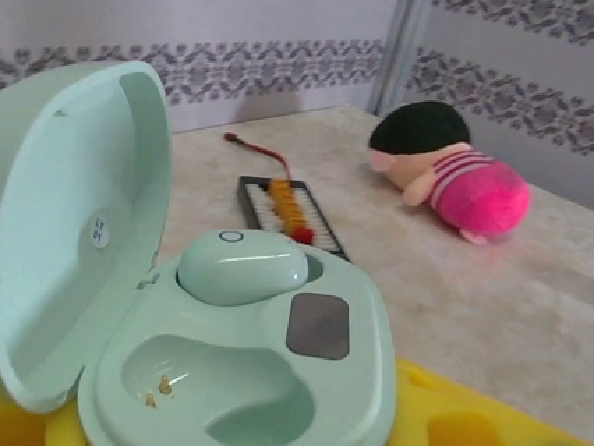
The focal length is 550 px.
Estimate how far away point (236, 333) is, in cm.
7.6
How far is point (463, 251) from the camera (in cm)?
50.8
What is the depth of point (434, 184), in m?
0.542
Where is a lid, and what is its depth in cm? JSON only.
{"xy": [43, 229], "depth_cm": 7.6}
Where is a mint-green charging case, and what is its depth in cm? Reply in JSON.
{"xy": [50, 308], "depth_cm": 7.6}
